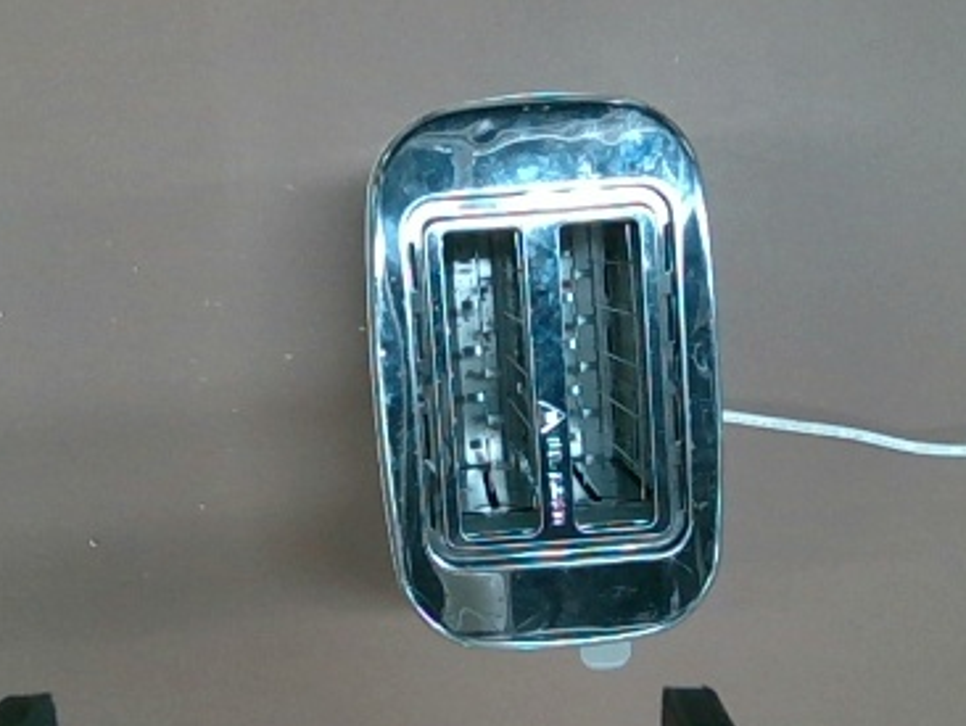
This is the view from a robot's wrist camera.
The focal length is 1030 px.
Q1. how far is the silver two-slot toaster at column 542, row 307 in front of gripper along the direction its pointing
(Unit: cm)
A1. 29

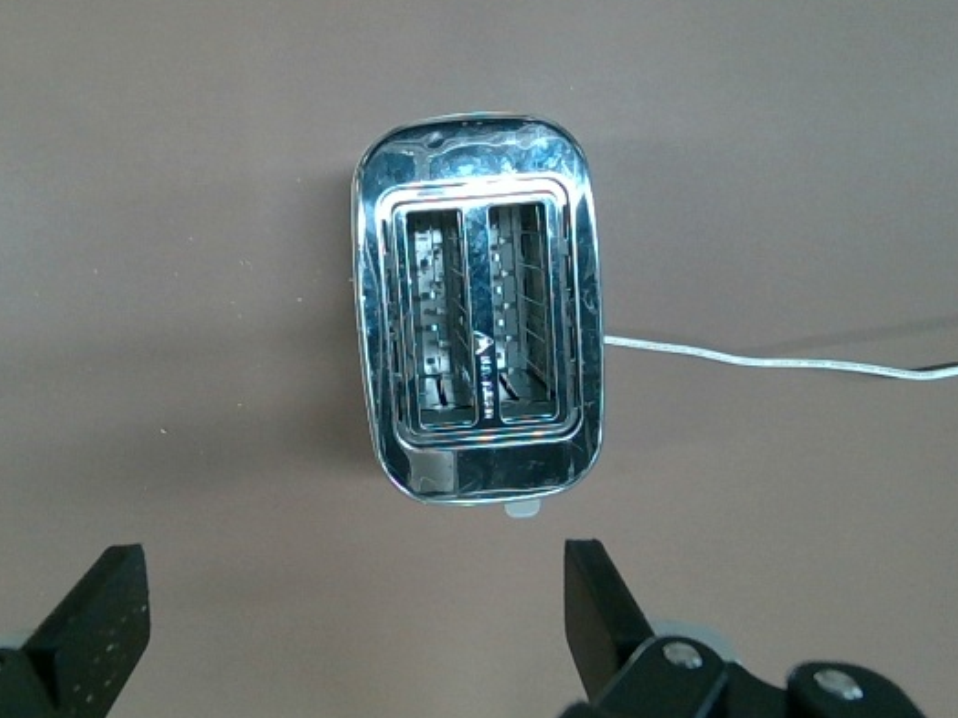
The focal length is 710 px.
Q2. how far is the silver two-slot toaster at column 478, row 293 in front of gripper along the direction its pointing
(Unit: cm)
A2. 28

